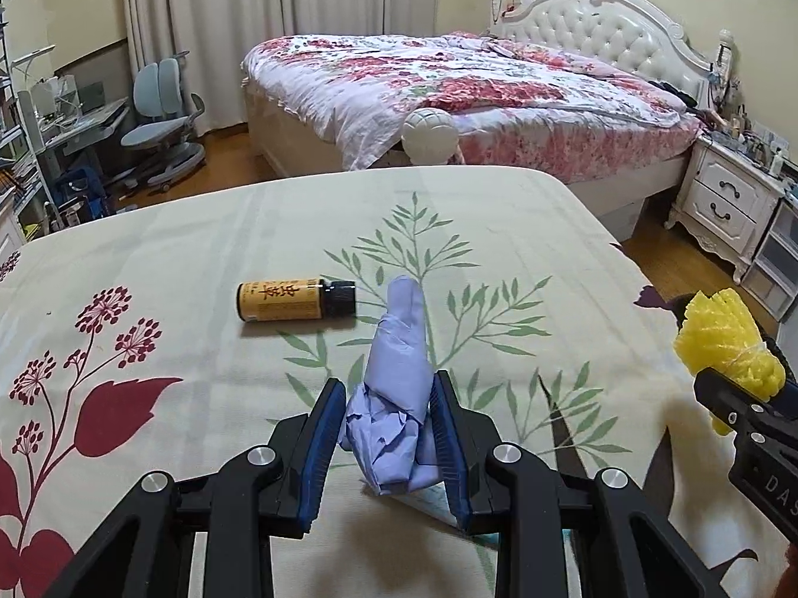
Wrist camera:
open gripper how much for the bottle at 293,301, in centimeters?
about 2.3 centimeters
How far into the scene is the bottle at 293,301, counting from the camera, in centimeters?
about 20.2 centimeters
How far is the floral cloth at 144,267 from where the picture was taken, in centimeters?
about 26.3 centimeters
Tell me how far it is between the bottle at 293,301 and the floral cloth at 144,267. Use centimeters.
about 16.9 centimeters
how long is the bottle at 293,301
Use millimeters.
about 71 millimeters
